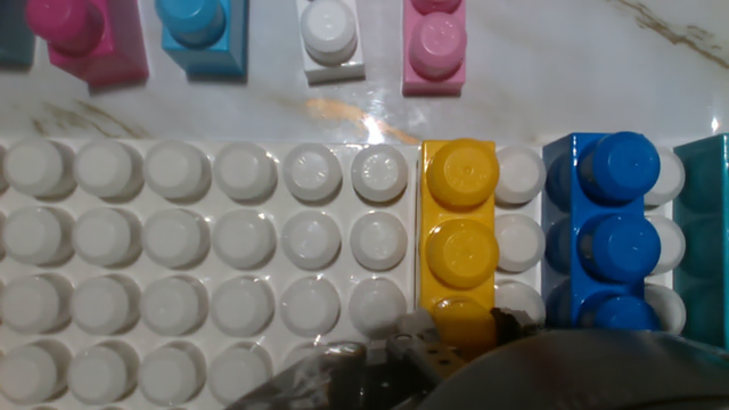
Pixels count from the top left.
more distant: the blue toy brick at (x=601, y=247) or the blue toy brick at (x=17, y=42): The blue toy brick at (x=17, y=42)
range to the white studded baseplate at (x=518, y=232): 0.238 meters
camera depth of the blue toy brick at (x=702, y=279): 0.236 meters
